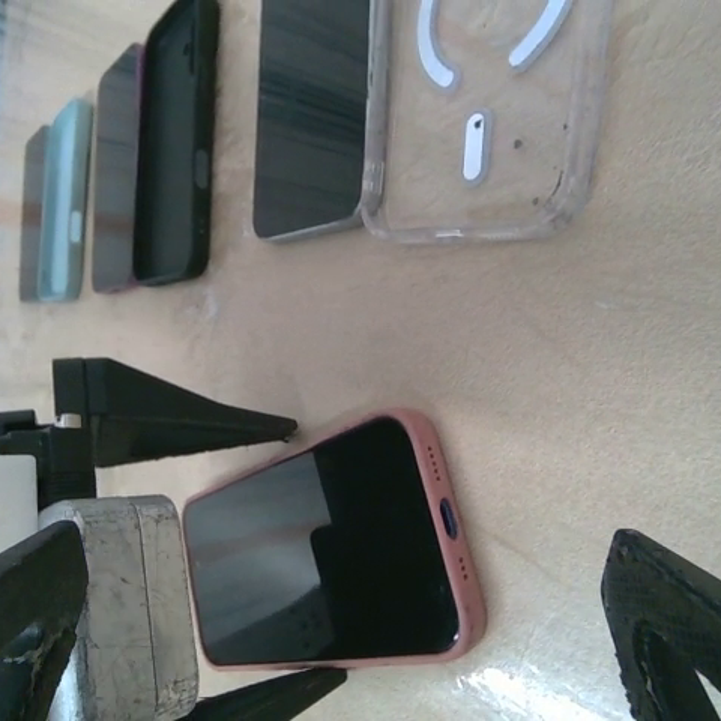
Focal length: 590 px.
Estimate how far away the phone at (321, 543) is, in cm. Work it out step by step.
True size ≈ 7.4 cm
Edge pixels: (297, 450), (354, 665)
Apparent size = √((354 - 297)² + (665 - 450)²) = 222 px
Distance = focal length · true size / apparent size = 590 · 7.4 / 222 = 19.7 cm
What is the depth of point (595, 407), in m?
0.145
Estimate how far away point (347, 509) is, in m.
0.197
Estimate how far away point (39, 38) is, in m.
0.567
